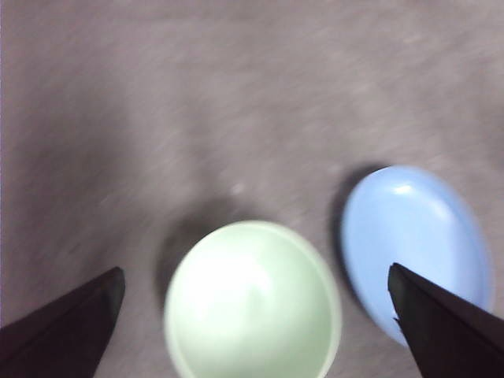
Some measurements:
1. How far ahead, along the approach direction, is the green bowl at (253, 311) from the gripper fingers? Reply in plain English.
That'd be 6.2 inches.
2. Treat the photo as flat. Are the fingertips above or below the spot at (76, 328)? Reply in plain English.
In the photo, the fingertips are above the spot at (76, 328).
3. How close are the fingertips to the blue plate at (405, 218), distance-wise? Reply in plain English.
Something like 13.3 inches.
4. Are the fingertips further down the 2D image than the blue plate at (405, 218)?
Yes.
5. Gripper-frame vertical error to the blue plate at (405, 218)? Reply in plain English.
It's 4.2 inches down.
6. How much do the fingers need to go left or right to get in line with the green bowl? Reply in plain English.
Estimate: 0.2 inches left.
